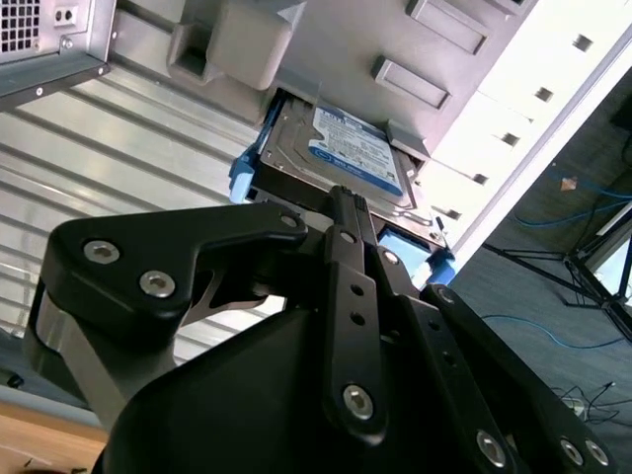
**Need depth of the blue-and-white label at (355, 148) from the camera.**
0.241 m

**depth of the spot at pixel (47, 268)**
0.072 m

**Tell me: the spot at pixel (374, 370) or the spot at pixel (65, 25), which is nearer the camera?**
the spot at pixel (374, 370)

